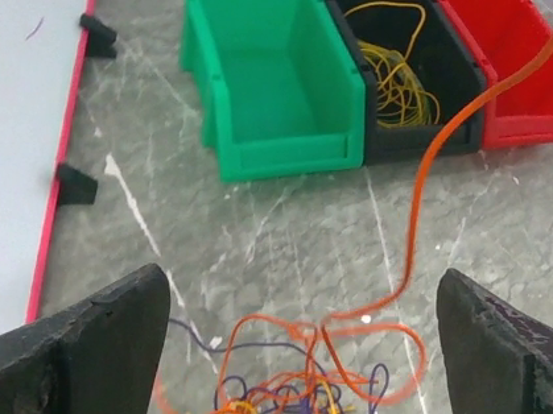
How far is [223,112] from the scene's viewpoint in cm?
41.8

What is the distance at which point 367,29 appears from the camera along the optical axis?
0.570m

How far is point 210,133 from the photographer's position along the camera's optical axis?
0.462 meters

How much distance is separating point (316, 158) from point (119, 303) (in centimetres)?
34.8

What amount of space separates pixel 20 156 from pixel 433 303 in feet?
1.040

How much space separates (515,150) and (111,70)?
0.393 metres

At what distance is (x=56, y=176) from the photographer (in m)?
0.400

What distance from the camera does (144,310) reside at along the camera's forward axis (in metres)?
0.131

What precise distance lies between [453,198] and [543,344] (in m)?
0.432

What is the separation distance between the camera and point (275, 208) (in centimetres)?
46.3

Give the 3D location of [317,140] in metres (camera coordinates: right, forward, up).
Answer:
(0.033, 0.453, 0.053)

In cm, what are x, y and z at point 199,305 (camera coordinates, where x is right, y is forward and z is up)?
(-5.3, 40.5, -6.9)

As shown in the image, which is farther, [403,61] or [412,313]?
[403,61]

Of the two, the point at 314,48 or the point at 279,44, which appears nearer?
the point at 314,48

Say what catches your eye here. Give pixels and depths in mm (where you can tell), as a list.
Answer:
- green bin (288, 149): 446 mm
- red bin (539, 123): 526 mm
- orange cable (416, 222)

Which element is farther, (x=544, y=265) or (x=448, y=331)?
(x=544, y=265)

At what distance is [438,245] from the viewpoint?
0.473 meters

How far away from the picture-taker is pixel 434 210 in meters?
0.493
